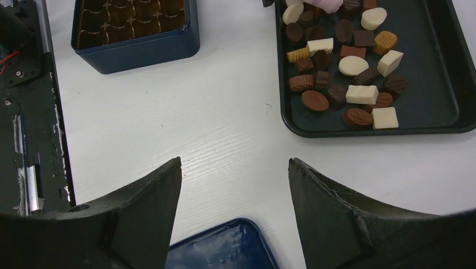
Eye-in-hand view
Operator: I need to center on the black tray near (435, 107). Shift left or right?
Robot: right
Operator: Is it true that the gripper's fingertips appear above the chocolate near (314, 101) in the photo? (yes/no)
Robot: No.
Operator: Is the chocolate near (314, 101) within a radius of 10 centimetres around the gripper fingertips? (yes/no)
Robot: No.
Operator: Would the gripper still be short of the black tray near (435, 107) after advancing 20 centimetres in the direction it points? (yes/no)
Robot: No.
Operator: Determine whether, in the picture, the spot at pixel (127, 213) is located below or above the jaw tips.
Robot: Below.
